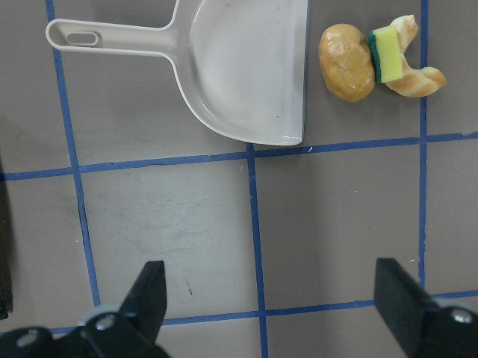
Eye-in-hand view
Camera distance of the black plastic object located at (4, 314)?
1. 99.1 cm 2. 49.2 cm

2

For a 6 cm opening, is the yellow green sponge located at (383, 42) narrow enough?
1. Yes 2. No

1

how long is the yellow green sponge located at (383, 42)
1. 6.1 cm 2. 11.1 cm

1

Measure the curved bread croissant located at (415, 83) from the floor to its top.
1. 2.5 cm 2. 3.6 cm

2

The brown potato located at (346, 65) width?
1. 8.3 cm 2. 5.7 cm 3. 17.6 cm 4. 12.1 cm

2

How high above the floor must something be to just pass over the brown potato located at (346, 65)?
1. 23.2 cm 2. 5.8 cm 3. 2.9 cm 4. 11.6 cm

2

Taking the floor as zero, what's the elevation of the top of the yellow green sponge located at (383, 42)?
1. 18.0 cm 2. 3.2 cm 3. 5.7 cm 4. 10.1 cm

3

